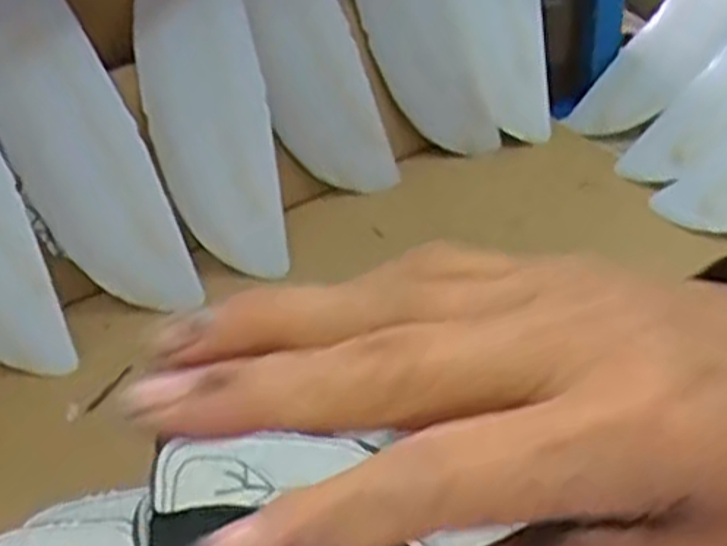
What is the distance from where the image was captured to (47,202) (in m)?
0.609

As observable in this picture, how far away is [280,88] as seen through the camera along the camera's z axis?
0.666 metres

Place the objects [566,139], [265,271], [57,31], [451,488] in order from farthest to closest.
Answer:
[566,139]
[265,271]
[57,31]
[451,488]

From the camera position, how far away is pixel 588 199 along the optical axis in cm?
70.9

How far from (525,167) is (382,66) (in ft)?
0.421

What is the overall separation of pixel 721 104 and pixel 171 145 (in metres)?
0.404

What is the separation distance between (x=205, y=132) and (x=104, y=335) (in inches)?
5.49

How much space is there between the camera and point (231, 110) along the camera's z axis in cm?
63.0

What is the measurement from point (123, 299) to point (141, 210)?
59 millimetres

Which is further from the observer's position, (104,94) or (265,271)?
(265,271)

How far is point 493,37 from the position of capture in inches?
28.34

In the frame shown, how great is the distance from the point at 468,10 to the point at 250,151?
0.195 m

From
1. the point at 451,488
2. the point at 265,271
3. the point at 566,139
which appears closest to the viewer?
the point at 451,488

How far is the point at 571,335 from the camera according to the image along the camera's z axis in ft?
0.652

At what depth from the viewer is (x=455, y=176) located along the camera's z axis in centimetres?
71.8

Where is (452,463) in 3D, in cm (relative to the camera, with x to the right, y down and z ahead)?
(1.6, 3.5, 18.6)

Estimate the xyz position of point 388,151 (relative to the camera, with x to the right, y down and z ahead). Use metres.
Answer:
(0.018, -0.085, 0.703)

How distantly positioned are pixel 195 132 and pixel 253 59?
0.192 feet

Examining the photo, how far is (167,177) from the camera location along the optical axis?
0.641m

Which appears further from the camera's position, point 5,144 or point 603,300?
point 5,144

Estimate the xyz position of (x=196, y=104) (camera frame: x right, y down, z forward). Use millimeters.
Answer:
(-104, -105, 629)

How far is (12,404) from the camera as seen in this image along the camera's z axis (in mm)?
587

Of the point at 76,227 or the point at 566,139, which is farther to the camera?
the point at 566,139
